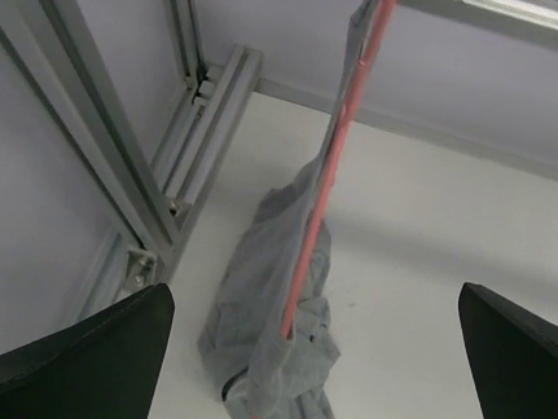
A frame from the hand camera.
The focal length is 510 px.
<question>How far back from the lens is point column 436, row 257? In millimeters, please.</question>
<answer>632 millimeters</answer>
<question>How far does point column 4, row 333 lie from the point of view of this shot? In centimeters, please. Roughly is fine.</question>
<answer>50 centimeters</answer>
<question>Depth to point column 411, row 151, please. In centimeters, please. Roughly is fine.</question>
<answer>70 centimeters</answer>
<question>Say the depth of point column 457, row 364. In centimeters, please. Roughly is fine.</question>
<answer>58 centimeters</answer>
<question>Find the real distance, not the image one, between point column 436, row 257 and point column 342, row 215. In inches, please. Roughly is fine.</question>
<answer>5 inches</answer>
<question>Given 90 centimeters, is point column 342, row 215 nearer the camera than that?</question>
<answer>Yes</answer>
